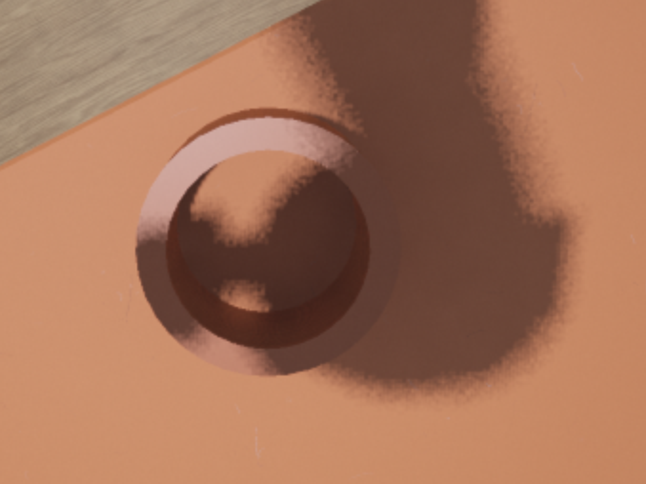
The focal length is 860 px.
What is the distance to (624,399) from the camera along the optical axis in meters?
0.395

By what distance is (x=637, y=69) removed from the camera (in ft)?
1.191

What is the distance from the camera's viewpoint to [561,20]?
35.6 cm

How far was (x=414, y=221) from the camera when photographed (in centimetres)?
37.0

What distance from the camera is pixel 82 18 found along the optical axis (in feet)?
4.061
